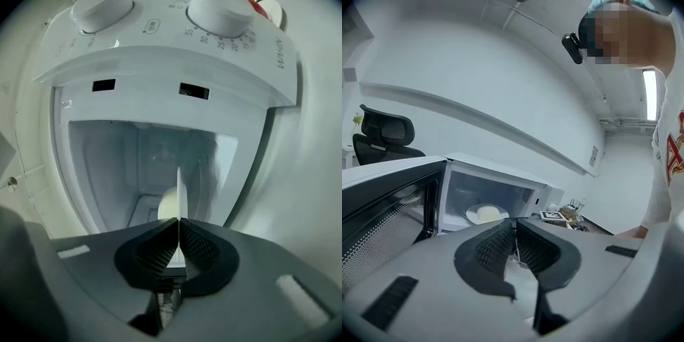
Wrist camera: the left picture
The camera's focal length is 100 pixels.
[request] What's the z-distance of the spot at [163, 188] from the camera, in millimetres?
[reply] Approximately 419 millimetres.
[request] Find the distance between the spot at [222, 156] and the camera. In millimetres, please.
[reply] It's about 115 millimetres away.
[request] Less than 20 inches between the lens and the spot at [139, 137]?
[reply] yes
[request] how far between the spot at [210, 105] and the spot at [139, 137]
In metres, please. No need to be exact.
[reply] Around 0.30 metres, point to point.
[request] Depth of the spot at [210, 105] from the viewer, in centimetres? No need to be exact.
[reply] Maybe 7 centimetres.
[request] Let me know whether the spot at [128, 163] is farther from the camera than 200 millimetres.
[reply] yes
